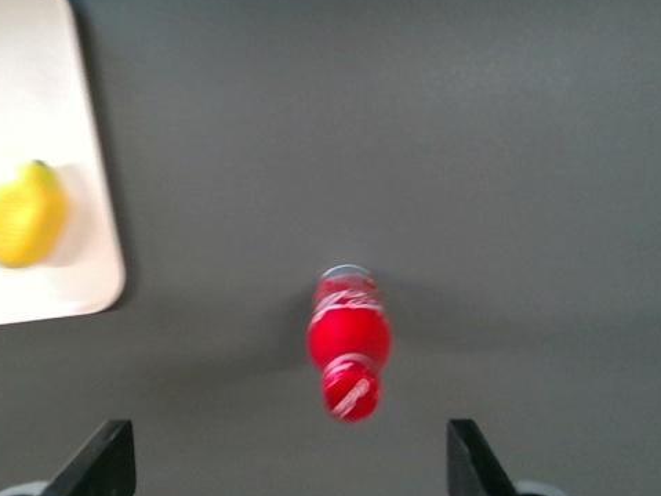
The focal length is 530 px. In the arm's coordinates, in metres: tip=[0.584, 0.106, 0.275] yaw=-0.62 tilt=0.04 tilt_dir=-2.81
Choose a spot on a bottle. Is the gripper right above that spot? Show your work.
Bottle: pixel (349, 335)
Going straight down, the gripper lands at: (314, 259)
Error right in the picture ≈ 0.023 m
Error up in the picture ≈ -0.015 m
Picture right, in the arm's axes = (cos(yaw), sin(yaw)) = (cos(-0.62), sin(-0.62)) = (0.814, -0.581)
Picture up, in the arm's axes = (-sin(yaw), cos(yaw)) = (0.581, 0.814)
Move = error right · picture right + error up · picture up = 0.023 · (0.814, -0.581) + (-0.015) · (0.581, 0.814) = (0.010, -0.026) m
New position = tip + move = (0.584, 0.106) + (0.010, -0.026) = (0.594, 0.080) m
Distance to move = √(0.010² + (-0.026)²) = 0.028 m
Lined up (within 0.02 m)? 0.028 ≥ 0.02, so no
